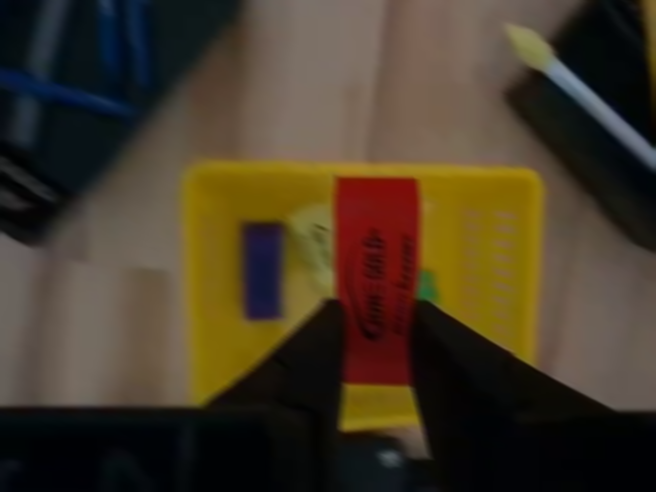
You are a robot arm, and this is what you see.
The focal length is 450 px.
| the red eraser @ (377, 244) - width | 18mm |
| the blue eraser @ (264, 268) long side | 49mm |
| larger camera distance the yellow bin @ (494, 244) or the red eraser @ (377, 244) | The yellow bin |
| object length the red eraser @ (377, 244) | 48mm |
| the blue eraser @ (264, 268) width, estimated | 19mm |
